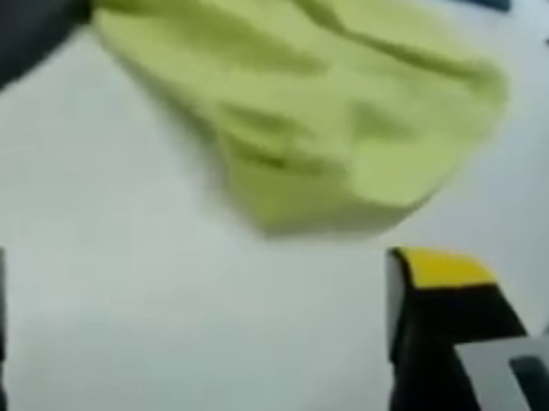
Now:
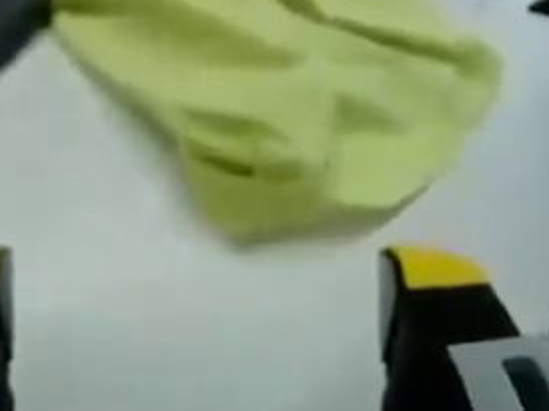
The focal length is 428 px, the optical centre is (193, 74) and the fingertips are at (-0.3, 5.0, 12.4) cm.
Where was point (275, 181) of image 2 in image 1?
[304, 175]
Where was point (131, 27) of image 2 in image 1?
[169, 27]
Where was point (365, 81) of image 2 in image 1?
[384, 91]
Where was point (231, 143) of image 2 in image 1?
[265, 139]
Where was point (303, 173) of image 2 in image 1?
[329, 169]
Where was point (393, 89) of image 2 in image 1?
[409, 100]
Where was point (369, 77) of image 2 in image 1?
[387, 87]
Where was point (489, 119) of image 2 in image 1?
[497, 134]
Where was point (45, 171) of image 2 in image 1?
[86, 158]
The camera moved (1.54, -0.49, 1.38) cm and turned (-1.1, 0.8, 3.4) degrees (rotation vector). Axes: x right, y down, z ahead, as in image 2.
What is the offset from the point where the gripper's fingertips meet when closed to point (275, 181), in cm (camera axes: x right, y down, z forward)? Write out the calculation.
In image 1: (304, 175)
Lens distortion: too large to triangulate
Depth by eye: about 16.4 cm
Right of the camera: about 3.3 cm
Down from the camera: about 4.3 cm
From the fingertips = (right, down, depth) - fingertips = (3.3, 4.3, 16.4) - (-0.3, 5.0, 12.4) = (3.6, -0.7, 4.0) cm
If I closed now, would that point be between the fingertips? no
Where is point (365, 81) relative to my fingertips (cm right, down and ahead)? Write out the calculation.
In image 1: (384, 91)
Lens distortion: too large to triangulate
Depth by eye: about 24.5 cm
Right of the camera: about 10.5 cm
Down from the camera: about 0.4 cm
From the fingertips = (right, down, depth) - fingertips = (10.5, 0.4, 24.5) - (-0.3, 5.0, 12.4) = (10.8, -4.6, 12.1) cm
If I closed now, would that point be between the fingertips? no
